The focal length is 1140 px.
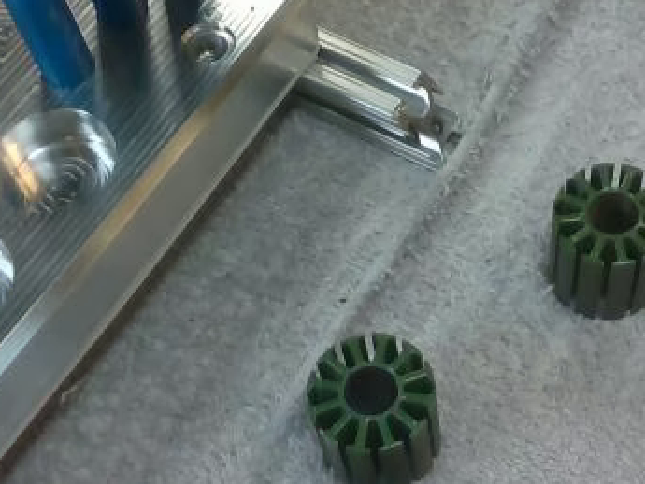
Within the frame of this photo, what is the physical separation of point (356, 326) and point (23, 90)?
133mm

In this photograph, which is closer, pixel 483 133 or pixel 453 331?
pixel 453 331

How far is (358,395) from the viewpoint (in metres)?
0.337

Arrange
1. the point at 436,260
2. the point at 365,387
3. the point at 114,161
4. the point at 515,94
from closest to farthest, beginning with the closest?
the point at 365,387 < the point at 114,161 < the point at 436,260 < the point at 515,94

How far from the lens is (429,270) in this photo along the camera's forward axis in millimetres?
393

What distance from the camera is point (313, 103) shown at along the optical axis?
0.427 m

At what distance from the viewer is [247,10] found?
15.30 inches

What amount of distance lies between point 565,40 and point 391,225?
106 mm

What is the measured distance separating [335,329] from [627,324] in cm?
9.8

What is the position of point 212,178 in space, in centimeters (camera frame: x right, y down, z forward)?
(-3.7, -2.1, 39.2)

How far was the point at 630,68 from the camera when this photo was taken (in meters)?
0.427

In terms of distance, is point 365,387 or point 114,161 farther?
point 114,161

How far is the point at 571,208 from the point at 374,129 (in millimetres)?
89

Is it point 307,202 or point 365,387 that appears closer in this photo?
point 365,387

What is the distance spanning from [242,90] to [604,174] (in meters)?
0.123

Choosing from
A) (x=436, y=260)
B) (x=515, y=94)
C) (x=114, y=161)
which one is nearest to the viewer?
(x=114, y=161)

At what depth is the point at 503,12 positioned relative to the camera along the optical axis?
44.8 centimetres

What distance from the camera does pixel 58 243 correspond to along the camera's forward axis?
35.4 centimetres

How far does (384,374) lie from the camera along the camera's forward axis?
338mm

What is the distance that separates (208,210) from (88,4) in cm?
8.0

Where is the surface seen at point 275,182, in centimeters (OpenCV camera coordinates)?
(-1.7, -2.2, 41.9)

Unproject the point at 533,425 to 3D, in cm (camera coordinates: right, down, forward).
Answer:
(6.8, 5.9, 36.0)

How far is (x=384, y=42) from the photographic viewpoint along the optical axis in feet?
1.466
